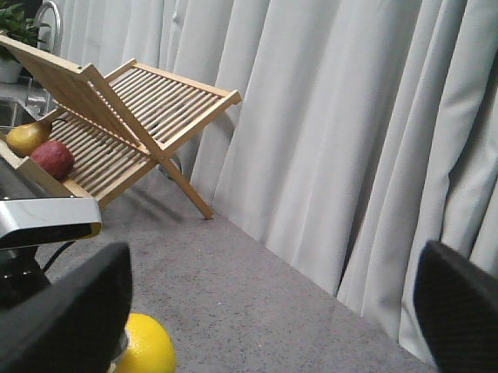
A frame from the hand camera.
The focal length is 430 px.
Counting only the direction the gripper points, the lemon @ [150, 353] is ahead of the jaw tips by 182 millimeters.
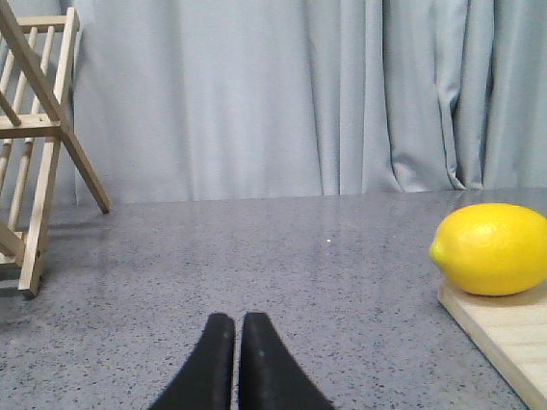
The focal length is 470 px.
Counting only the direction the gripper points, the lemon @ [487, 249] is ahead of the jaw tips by 186 millimeters.
